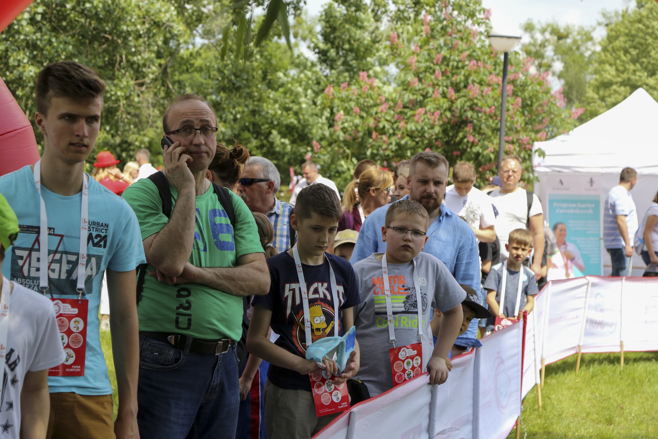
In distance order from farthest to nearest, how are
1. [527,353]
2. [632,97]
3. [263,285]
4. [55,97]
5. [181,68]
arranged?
[181,68], [632,97], [527,353], [263,285], [55,97]

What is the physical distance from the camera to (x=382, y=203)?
546cm

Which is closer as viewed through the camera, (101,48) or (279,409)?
(279,409)

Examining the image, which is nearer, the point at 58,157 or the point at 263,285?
the point at 58,157

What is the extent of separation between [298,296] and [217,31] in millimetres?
1281

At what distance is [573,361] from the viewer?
7500 mm

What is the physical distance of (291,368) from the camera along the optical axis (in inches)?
103

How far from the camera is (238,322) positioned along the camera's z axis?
250cm

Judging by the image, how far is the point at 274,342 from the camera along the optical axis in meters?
2.82

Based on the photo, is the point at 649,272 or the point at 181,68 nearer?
the point at 649,272

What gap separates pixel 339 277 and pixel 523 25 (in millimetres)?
64164

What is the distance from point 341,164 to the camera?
48.6 ft

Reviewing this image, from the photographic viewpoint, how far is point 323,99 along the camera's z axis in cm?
1476

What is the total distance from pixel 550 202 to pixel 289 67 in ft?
37.4

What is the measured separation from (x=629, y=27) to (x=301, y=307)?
10.9 meters

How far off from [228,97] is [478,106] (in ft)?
25.0

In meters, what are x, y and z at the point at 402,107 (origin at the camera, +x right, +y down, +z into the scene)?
(1.67, -2.53, 14.16)

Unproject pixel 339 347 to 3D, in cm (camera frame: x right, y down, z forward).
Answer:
(4, 53, 259)

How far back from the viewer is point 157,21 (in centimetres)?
1388

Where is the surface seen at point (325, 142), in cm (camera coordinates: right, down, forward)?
(-8, -185, 1511)

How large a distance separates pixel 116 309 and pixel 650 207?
332 inches

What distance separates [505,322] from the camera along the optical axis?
5.71 m

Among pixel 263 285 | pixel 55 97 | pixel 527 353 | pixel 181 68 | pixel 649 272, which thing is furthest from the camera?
pixel 181 68
